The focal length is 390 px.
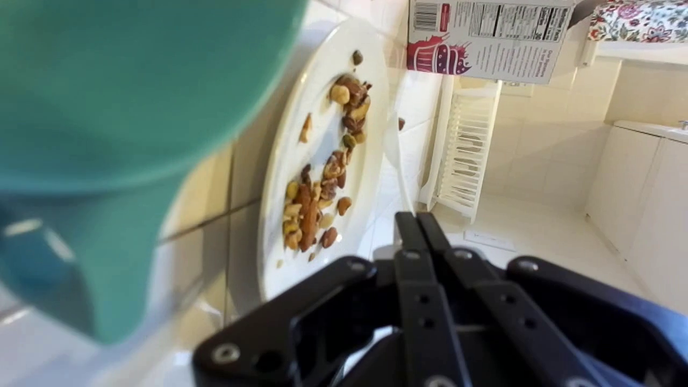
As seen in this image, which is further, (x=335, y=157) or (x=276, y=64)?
(x=335, y=157)

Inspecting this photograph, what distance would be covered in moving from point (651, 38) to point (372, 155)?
1208mm

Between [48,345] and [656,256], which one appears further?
[656,256]

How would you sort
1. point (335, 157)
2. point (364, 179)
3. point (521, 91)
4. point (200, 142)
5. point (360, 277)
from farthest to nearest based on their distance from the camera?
point (521, 91), point (364, 179), point (335, 157), point (360, 277), point (200, 142)

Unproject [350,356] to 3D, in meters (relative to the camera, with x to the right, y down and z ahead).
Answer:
(0.002, 0.048, 0.117)

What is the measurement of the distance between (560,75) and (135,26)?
1406mm

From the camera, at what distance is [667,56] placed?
1119mm

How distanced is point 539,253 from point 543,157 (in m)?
0.52

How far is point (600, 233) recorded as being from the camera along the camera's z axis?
3.634 ft

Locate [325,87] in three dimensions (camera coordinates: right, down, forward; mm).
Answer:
(-12, -65, 241)

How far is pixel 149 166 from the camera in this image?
0.06 m

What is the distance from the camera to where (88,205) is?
5.0 centimetres

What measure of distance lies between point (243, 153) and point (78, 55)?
11.5 centimetres

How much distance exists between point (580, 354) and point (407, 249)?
0.06 m

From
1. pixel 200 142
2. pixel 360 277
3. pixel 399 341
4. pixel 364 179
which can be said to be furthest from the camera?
pixel 364 179

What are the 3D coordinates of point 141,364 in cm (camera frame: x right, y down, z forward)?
(-8.2, 6.9, 15.9)

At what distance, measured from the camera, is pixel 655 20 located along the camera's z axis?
1.10 m

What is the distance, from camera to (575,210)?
1.32 m

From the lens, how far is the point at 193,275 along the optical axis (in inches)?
7.02

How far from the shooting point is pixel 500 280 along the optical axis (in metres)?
0.11

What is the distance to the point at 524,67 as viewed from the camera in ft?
1.51

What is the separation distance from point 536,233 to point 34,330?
111.2 centimetres

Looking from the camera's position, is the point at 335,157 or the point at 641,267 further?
the point at 641,267
